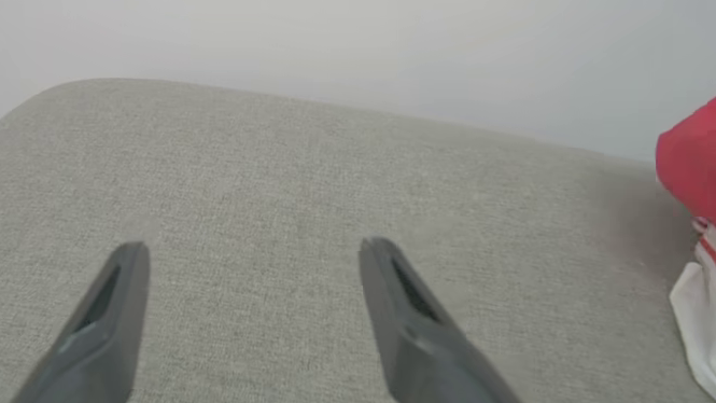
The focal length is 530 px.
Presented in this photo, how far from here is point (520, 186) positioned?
403 mm

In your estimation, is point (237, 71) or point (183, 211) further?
point (237, 71)

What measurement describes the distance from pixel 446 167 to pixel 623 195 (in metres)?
0.127

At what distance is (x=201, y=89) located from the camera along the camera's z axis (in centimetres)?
48.2

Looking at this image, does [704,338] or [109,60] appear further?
[109,60]

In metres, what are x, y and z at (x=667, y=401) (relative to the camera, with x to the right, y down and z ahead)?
(0.139, 0.091, 0.271)

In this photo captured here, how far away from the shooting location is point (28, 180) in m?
0.320

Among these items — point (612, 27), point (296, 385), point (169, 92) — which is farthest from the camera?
point (612, 27)

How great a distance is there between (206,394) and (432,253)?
0.153 metres

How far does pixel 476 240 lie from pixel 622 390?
106mm

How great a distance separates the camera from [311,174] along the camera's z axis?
0.368 m

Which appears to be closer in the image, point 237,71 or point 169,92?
point 169,92

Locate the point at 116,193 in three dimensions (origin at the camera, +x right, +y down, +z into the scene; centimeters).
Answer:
(-15.4, -0.5, 32.1)

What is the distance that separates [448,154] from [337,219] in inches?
5.34

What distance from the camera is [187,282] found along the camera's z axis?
0.885 feet

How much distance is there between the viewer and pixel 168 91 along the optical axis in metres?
0.465

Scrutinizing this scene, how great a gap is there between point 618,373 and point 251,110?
1.032ft

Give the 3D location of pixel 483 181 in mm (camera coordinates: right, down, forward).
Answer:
(88, -15, 399)

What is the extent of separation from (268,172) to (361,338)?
14.6cm

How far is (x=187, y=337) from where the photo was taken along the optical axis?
9.61 inches

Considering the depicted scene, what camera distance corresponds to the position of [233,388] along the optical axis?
0.752 feet

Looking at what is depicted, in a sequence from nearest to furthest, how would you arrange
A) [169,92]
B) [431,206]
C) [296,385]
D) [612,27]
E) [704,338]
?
1. [296,385]
2. [704,338]
3. [431,206]
4. [169,92]
5. [612,27]

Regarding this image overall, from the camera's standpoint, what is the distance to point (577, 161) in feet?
1.498
